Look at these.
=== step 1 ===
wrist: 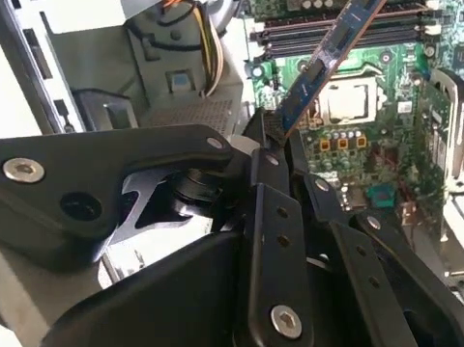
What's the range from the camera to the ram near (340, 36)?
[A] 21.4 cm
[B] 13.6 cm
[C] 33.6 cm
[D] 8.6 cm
[B] 13.6 cm
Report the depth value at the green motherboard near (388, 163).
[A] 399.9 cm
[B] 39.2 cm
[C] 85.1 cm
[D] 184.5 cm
[B] 39.2 cm
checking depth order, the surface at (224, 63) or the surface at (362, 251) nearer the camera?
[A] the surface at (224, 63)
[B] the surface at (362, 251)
[B] the surface at (362, 251)
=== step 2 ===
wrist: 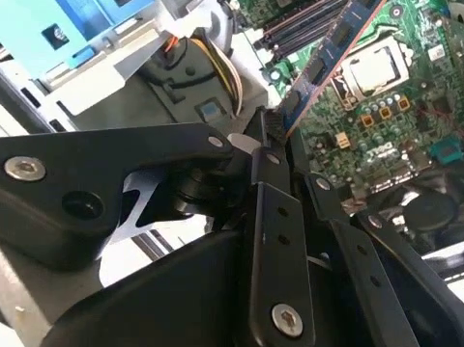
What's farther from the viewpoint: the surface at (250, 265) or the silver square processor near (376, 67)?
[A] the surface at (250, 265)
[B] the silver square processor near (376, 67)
[B] the silver square processor near (376, 67)
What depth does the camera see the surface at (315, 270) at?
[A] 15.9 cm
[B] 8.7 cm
[B] 8.7 cm
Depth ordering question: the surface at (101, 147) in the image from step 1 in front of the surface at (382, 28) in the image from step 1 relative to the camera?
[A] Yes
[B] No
[A] Yes
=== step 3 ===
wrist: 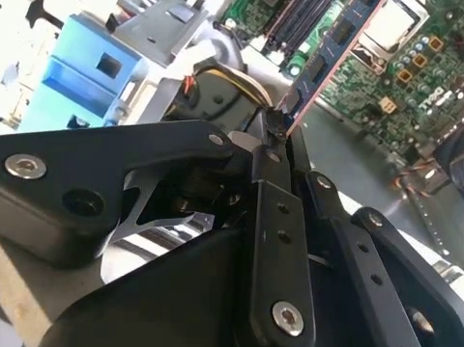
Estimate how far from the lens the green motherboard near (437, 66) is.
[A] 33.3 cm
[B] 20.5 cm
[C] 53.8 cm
[A] 33.3 cm
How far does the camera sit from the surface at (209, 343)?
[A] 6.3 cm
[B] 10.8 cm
[A] 6.3 cm
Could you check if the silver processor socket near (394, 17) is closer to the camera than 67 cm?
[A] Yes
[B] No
[A] Yes
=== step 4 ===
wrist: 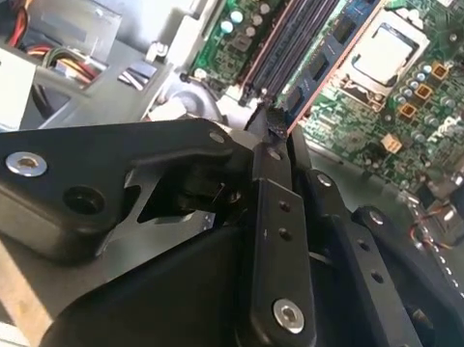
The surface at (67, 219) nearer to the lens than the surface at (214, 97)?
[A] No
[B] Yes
[B] Yes
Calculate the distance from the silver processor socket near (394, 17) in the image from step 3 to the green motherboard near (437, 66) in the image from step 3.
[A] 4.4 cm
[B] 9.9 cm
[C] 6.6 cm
[C] 6.6 cm
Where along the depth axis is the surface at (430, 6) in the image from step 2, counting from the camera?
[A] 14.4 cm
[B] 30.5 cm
[B] 30.5 cm
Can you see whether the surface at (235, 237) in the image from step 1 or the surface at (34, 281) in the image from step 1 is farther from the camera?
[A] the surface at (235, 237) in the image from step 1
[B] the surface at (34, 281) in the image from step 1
[A] the surface at (235, 237) in the image from step 1
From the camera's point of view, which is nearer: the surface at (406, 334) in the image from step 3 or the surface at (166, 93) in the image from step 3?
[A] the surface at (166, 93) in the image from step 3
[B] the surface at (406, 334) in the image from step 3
[B] the surface at (406, 334) in the image from step 3
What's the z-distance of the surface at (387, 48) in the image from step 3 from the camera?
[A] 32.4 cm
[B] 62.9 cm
[A] 32.4 cm
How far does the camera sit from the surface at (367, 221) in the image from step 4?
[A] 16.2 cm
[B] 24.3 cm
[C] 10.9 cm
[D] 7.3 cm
[C] 10.9 cm
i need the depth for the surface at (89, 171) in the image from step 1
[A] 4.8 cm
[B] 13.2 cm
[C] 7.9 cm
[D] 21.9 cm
[C] 7.9 cm
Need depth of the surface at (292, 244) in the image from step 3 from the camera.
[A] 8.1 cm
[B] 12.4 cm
[A] 8.1 cm
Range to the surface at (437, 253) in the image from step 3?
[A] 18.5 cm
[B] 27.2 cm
[B] 27.2 cm
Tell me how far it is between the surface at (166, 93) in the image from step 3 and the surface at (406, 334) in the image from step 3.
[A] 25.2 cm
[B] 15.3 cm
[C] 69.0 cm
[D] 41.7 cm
[A] 25.2 cm
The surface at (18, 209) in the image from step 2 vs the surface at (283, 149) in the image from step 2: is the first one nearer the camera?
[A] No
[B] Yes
[B] Yes
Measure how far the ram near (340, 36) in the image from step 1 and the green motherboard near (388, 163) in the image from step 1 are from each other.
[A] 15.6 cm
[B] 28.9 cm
[B] 28.9 cm
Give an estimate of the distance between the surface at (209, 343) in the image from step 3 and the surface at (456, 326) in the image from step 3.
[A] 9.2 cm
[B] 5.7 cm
[B] 5.7 cm
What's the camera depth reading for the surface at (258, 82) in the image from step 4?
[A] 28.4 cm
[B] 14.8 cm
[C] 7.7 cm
[A] 28.4 cm
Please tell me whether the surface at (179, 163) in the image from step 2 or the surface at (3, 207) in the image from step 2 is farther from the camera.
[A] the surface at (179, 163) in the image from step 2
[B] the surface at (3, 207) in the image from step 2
[A] the surface at (179, 163) in the image from step 2
